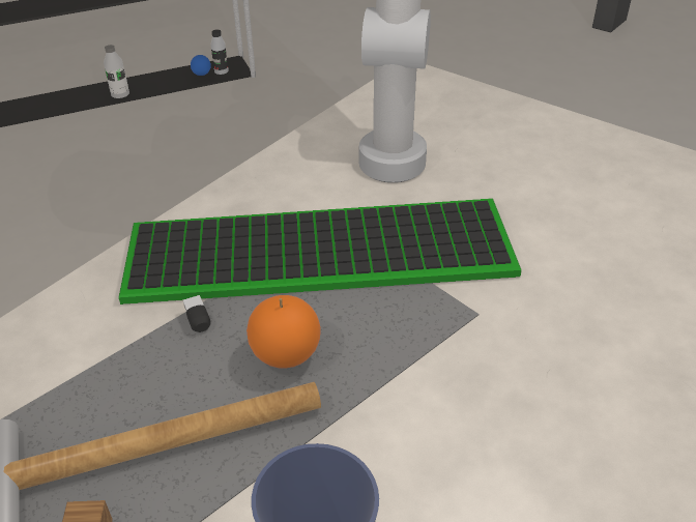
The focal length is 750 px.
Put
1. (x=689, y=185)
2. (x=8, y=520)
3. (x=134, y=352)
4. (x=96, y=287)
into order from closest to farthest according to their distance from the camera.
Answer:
(x=8, y=520), (x=134, y=352), (x=96, y=287), (x=689, y=185)

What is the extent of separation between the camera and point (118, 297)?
0.80 metres

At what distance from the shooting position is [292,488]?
55.4 cm

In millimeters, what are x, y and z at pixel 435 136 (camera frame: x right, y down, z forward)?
(121, -173, 1051)

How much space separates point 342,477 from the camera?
54.8 centimetres

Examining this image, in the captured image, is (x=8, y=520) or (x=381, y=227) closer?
(x=8, y=520)

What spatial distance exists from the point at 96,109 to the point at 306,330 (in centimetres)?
188.3

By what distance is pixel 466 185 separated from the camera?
0.96m

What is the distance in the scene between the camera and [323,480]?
21.90 inches

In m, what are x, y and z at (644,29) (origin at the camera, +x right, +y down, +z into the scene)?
(1.029, -0.805, 2.682)

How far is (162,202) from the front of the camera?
1961 millimetres

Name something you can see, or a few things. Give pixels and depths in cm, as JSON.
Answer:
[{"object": "plug", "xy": [197, 314], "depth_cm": 76.3}, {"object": "hammer", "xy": [120, 445], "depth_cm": 63.8}, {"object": "keyboard", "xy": [317, 251], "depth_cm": 84.7}]

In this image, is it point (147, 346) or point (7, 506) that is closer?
point (7, 506)

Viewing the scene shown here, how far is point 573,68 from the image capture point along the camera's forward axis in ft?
8.12

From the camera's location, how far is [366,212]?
0.89 m

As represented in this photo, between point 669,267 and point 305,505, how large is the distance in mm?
501

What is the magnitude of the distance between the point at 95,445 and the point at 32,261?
1.28m

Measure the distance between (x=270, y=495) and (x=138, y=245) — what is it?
1.349 ft
